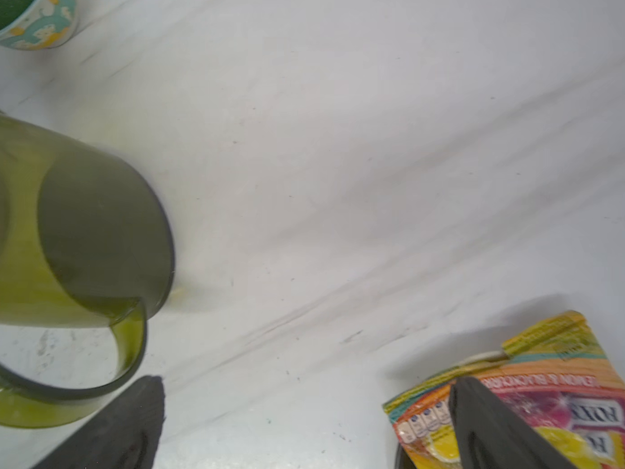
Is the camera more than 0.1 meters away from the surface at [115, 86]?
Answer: yes
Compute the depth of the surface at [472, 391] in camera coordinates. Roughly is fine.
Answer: 0.09 meters
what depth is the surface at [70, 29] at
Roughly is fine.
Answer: 0.29 meters
